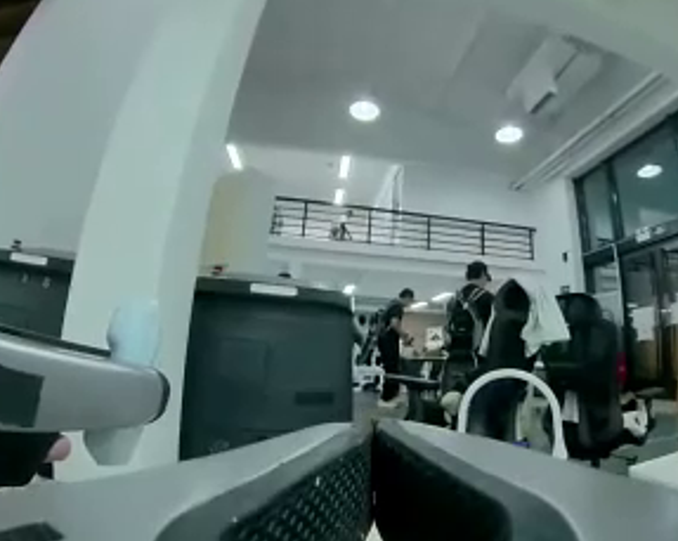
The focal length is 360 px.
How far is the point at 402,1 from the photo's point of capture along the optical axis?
365.0 cm

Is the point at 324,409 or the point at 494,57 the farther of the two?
the point at 494,57

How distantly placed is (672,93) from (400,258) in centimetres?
517.2

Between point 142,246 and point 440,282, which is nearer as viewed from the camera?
point 142,246

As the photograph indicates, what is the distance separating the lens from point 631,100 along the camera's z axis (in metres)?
3.910

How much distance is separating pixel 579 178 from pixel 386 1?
495.2 centimetres

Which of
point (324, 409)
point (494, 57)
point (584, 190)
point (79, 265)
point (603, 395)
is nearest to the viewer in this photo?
point (79, 265)

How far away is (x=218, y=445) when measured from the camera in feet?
3.100

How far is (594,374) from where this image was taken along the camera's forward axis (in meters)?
1.436

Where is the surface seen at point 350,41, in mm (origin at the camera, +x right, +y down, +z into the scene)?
(106, -3181, 4411)

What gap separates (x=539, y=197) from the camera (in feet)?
21.597

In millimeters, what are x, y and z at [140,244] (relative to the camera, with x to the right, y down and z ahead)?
(-432, -52, 735)

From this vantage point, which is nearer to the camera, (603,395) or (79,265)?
(79,265)

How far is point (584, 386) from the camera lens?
1.481 meters

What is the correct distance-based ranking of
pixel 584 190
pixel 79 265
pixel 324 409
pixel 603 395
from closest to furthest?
1. pixel 79 265
2. pixel 324 409
3. pixel 603 395
4. pixel 584 190

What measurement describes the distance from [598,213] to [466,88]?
328.1 centimetres

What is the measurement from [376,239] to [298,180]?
184.0 centimetres

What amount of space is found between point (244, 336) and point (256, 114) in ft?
20.085

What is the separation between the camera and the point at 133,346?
0.498ft

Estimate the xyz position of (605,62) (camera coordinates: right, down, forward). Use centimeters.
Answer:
(359.5, -283.4, 360.6)

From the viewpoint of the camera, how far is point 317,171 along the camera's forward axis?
6599mm

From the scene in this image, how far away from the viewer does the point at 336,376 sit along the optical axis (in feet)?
3.461

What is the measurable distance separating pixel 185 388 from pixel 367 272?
569.6 cm
